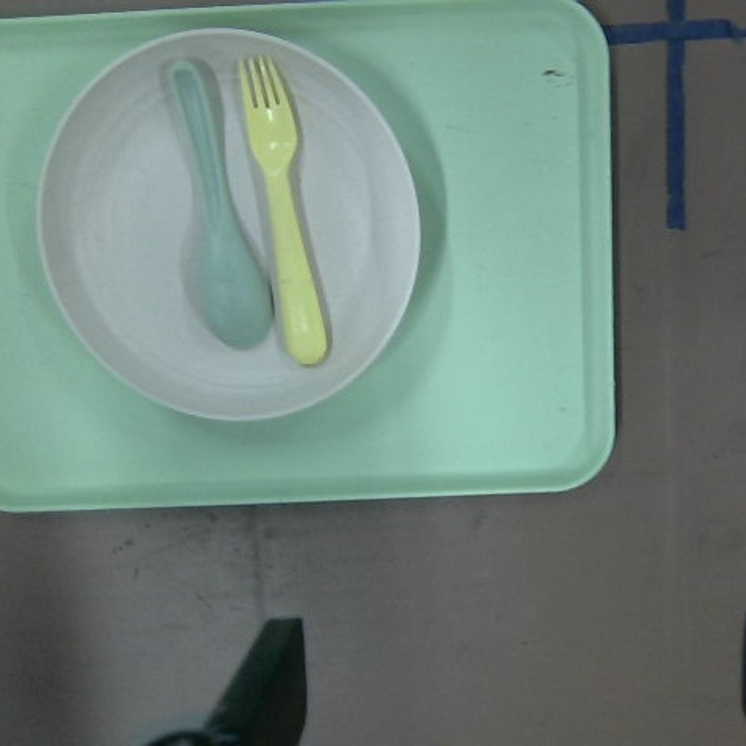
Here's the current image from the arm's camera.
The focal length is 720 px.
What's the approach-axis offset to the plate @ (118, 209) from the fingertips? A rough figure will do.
Roughly 24 centimetres.
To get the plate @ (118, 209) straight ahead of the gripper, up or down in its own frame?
Move the gripper up.
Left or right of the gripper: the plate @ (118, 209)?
Hmm, left.
